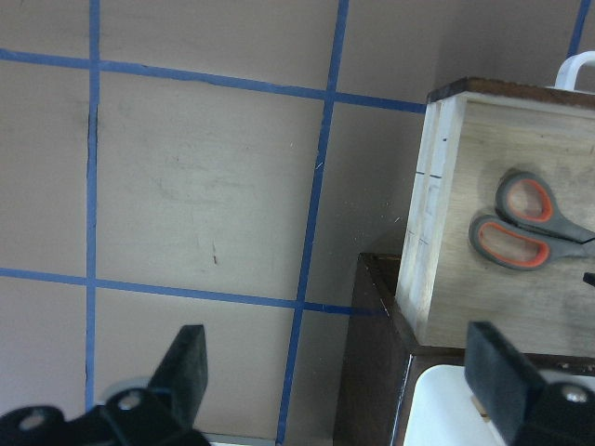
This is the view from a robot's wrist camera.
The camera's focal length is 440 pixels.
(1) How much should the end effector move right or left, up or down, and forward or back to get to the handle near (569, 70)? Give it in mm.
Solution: 170 millimeters to the right, 113 millimeters up, 175 millimeters forward
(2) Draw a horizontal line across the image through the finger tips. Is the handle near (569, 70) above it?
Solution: yes
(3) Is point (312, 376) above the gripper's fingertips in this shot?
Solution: no
